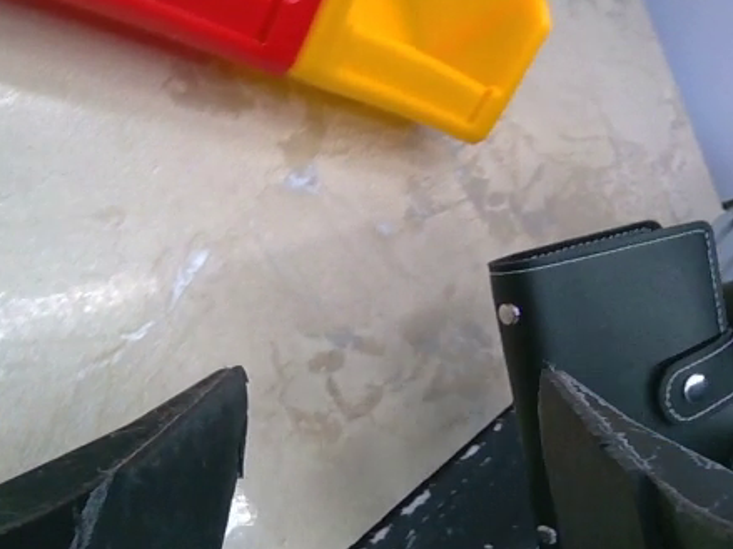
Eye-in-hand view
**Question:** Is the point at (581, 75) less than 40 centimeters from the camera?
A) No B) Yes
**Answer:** A

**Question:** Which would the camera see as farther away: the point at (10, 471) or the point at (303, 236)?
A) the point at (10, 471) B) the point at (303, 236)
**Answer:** B

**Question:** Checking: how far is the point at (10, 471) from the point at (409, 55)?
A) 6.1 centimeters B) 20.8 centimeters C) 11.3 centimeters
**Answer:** B

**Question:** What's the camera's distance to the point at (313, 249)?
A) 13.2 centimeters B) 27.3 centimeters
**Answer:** B

